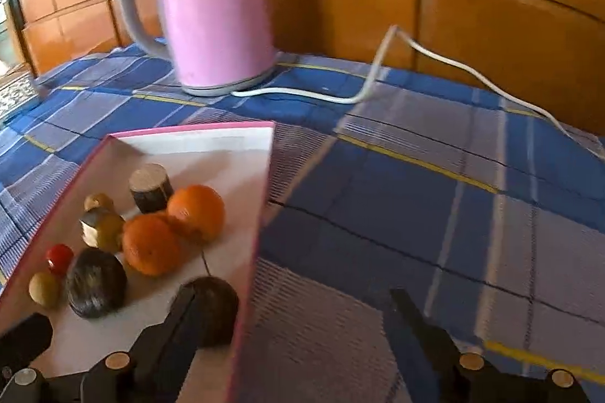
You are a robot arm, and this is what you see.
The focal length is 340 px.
Sweeping your eyes across from the left edge, would the small orange seen at (195, 209) be seen before or after the midpoint? before
Seen from the camera, in which direction would pushing the small orange seen at (195, 209) sideways never bring it nearer to the dark fruit seen at (95, 284): right or left? right
